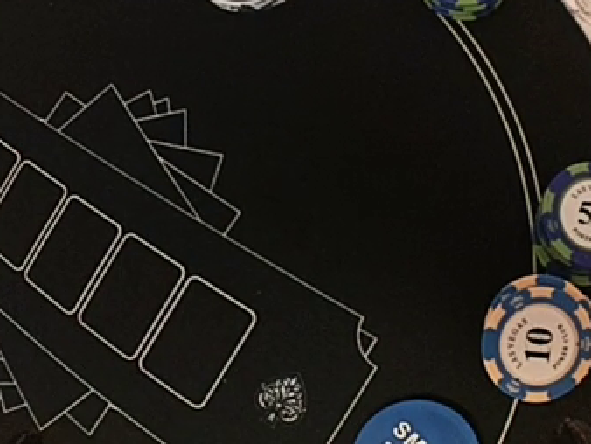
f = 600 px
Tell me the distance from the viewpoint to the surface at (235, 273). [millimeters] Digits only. 242
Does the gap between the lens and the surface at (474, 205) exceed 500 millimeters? No
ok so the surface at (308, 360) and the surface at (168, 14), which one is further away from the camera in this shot surface at (168, 14)
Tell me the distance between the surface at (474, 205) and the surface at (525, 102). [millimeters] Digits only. 49
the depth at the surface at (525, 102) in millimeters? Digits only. 233
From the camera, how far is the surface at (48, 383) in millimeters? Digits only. 247
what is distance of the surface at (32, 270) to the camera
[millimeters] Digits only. 260
